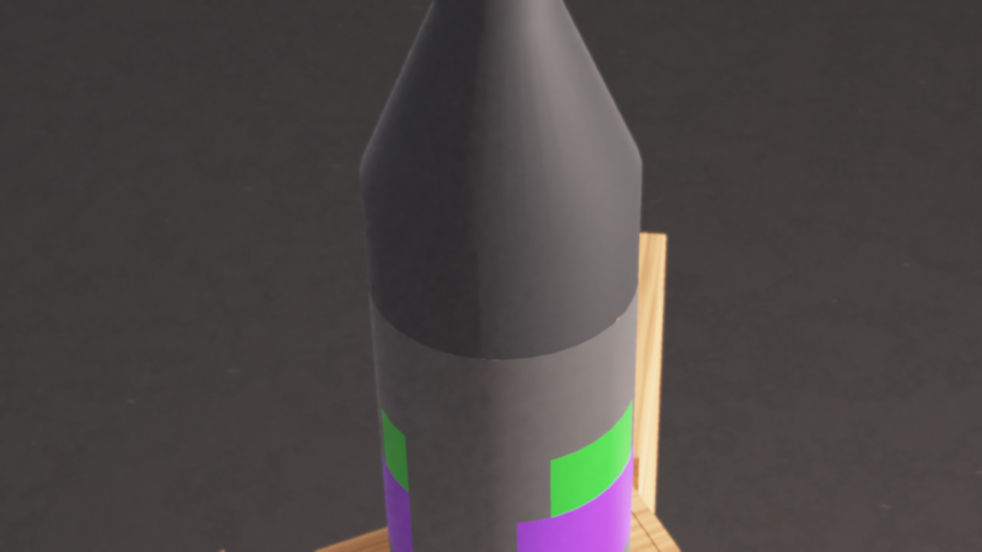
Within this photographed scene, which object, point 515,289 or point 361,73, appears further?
point 361,73

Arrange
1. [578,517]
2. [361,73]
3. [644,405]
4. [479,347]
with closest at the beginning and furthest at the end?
[479,347], [578,517], [644,405], [361,73]

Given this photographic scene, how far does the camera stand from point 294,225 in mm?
1673

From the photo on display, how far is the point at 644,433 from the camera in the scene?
28.50 inches

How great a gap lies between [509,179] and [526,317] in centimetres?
4.0

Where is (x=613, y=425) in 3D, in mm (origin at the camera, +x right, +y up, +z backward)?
(35, -42, -539)

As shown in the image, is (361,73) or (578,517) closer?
(578,517)

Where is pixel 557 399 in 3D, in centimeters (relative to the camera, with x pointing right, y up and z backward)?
(1.8, -3.3, -51.6)

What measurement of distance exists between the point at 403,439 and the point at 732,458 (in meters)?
0.92

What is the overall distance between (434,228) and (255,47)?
146.0 cm

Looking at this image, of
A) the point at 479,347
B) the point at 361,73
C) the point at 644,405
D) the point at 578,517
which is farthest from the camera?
the point at 361,73

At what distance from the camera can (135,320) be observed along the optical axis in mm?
1573

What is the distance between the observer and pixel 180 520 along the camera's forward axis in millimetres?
1390

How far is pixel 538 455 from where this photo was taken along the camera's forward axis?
527 mm

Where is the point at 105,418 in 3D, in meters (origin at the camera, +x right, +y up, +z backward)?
(-0.299, -0.111, -1.478)

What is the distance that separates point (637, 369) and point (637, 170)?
0.764 feet

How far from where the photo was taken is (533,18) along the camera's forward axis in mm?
469

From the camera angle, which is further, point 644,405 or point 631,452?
point 644,405

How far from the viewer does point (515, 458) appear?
20.74 inches

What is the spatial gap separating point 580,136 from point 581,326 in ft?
0.18

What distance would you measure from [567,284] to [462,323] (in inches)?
1.16

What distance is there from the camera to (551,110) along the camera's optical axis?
476mm

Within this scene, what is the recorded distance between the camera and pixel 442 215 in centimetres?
48.3
